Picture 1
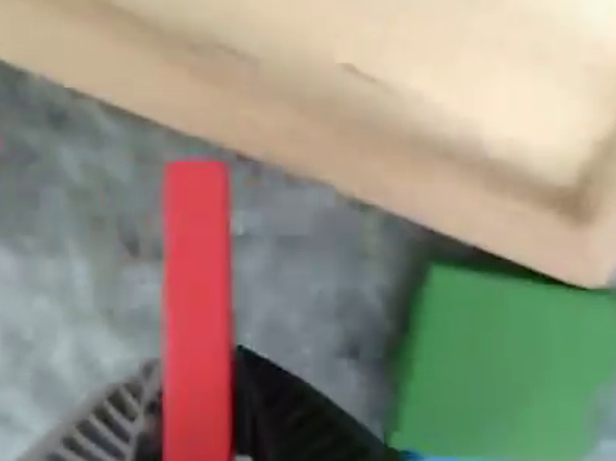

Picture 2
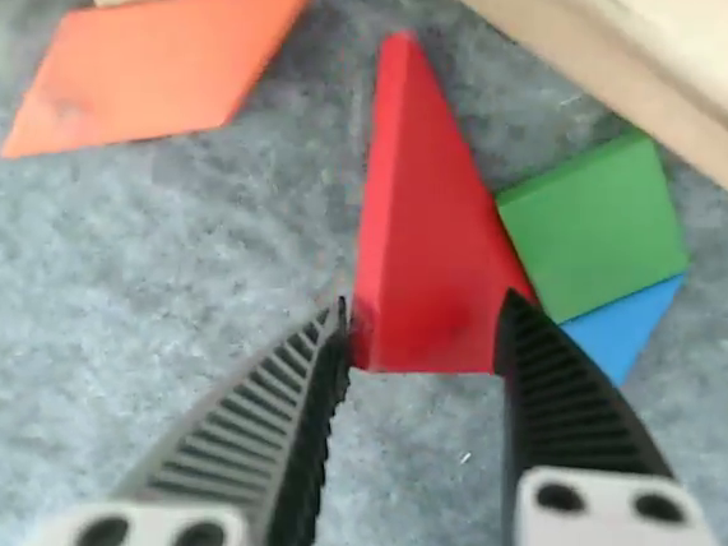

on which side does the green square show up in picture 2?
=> Right
